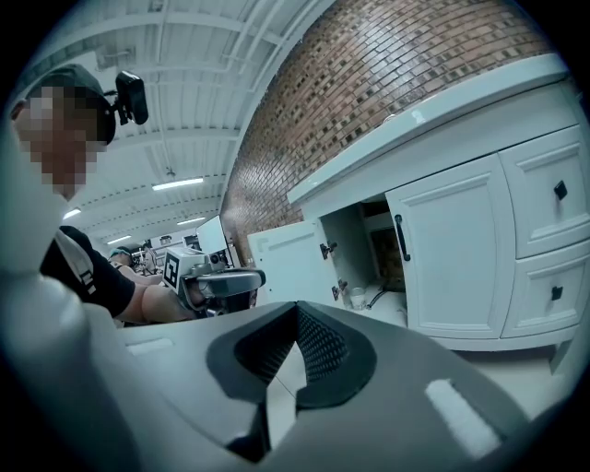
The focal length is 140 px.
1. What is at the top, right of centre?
It is a brick wall.
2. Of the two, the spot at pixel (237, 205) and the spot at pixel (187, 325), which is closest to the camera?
It looks like the spot at pixel (187, 325) is nearer.
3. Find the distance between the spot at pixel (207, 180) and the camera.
3.16 meters.
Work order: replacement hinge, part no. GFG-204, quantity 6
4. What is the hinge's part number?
The hinge's part number is GFG-204.
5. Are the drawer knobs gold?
No, they're black.
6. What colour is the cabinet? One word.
White
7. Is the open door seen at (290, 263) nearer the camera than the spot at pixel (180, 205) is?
Yes
